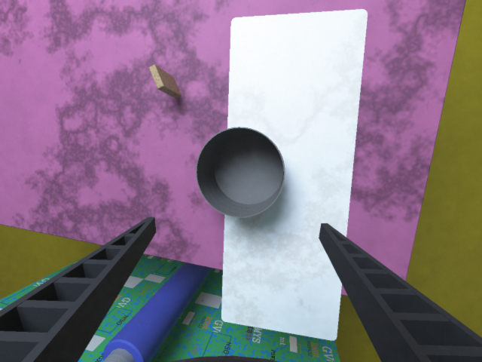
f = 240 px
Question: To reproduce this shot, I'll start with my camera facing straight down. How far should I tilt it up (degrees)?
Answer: 13

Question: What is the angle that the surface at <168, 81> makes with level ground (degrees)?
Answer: 90

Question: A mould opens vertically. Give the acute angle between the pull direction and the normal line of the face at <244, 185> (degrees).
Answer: 0

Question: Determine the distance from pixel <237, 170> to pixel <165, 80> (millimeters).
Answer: 177

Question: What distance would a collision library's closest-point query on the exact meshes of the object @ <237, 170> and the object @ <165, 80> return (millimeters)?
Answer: 109

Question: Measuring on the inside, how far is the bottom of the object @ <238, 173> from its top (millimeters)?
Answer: 77

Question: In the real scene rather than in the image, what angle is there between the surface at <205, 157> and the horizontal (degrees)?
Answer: 89

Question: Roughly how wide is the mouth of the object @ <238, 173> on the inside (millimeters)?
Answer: 119

